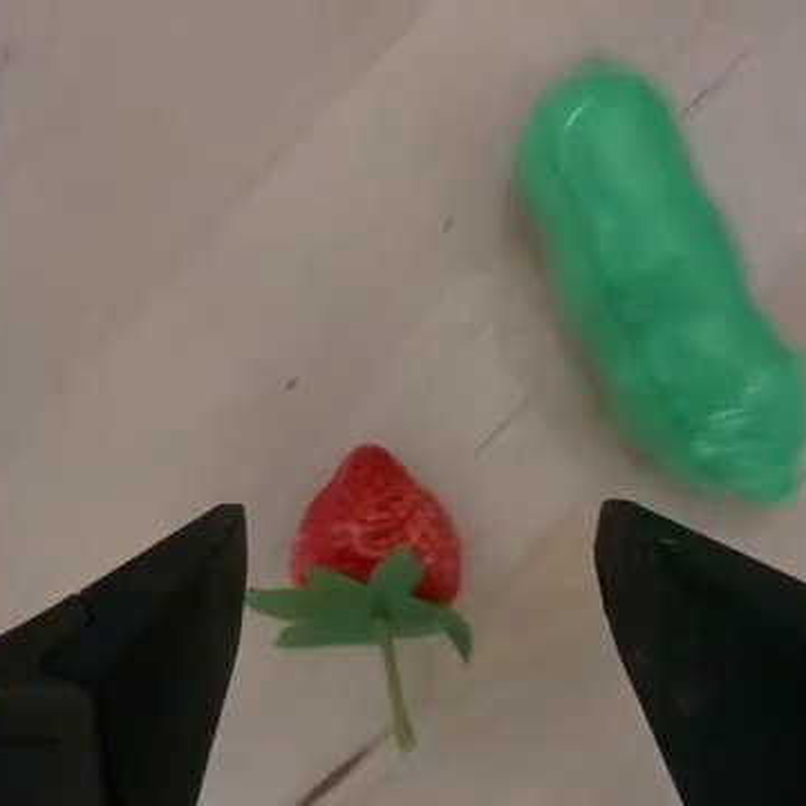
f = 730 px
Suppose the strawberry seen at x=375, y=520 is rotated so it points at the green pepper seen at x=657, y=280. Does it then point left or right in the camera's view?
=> Right
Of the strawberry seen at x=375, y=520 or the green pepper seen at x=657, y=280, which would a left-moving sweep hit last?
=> The strawberry
